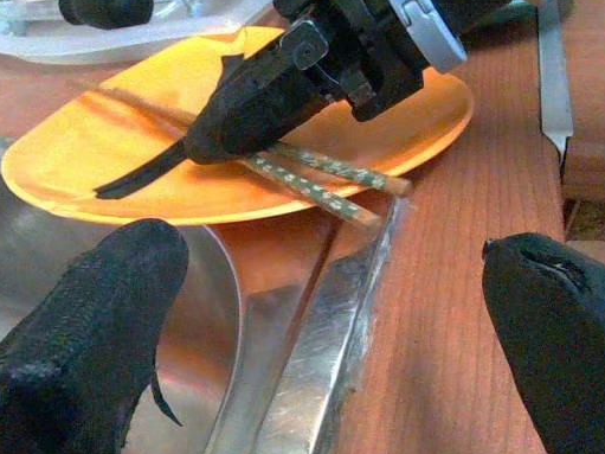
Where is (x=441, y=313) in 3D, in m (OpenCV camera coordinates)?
(0.048, 0.030, 0.170)

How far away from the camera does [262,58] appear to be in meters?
0.18

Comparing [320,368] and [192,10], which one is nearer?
[320,368]

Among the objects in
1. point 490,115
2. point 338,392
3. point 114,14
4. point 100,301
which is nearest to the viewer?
point 100,301

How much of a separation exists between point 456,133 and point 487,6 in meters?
0.06

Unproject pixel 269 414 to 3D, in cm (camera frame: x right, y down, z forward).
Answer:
(-1.0, 5.6, 14.5)

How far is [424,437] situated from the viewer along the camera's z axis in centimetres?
14.0

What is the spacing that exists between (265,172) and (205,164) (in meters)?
0.03

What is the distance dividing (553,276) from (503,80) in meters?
0.25

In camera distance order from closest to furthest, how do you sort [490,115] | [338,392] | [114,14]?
[338,392] < [490,115] < [114,14]

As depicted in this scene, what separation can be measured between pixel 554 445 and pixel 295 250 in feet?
0.42

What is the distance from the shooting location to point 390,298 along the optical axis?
6.98 inches

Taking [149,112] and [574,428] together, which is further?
[149,112]

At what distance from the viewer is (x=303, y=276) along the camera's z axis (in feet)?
0.61

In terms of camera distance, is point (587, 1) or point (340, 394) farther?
point (587, 1)

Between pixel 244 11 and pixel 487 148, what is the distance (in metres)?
0.25

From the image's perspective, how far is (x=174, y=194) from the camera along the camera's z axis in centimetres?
21.9

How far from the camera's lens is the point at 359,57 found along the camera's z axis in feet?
0.58

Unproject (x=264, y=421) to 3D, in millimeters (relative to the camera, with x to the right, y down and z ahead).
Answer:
(-11, 58, 144)

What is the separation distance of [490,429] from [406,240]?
7.9 centimetres

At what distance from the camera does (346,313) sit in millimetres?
170

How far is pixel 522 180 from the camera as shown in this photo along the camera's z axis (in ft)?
0.72

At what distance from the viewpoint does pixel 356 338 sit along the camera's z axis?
164mm
